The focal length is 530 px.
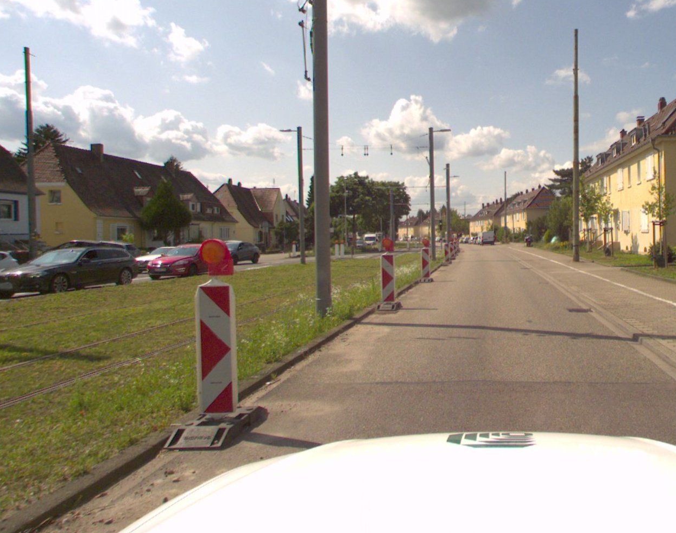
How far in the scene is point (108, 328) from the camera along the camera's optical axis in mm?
11551

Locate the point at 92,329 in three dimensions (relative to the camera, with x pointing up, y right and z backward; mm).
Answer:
(-1111, -4281, -11594)

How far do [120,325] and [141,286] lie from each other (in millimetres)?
8212

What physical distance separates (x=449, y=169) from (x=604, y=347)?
180ft

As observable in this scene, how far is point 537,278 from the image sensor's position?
658 inches

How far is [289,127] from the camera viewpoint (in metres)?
35.0

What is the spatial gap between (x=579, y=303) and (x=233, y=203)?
68.3 metres

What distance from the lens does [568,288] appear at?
1293 centimetres

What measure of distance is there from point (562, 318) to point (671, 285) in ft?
19.6

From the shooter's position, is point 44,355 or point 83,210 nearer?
point 44,355

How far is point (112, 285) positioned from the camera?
1986cm

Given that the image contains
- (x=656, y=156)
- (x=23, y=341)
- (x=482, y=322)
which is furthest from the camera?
(x=656, y=156)

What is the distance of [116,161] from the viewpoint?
56.5 metres

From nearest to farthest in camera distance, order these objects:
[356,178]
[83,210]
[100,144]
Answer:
1. [83,210]
2. [100,144]
3. [356,178]

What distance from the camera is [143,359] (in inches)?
326

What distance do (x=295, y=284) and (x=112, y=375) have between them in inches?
500

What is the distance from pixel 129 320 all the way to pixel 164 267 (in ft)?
42.7

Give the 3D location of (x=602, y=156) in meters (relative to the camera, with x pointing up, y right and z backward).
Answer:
(9.46, 23.11, -41.62)

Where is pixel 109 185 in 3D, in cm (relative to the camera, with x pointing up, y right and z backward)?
(721, -1857, -5275)

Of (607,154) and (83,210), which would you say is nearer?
(607,154)

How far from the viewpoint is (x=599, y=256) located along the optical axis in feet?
86.0

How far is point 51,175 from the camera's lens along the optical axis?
48099 millimetres
